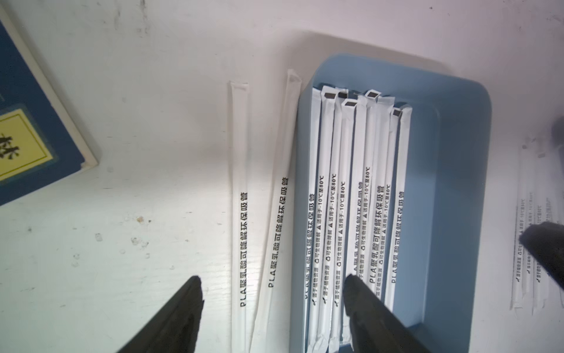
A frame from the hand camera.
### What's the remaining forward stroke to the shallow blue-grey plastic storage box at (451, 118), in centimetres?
Around 15.0 centimetres

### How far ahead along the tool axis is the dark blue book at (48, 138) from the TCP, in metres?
Around 0.052 metres

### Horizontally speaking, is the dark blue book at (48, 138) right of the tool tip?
No

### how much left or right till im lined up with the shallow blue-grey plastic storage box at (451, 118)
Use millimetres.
Right by 184 millimetres

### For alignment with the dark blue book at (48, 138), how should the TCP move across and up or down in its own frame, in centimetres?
Left by 13.9 centimetres; up by 5.2 centimetres

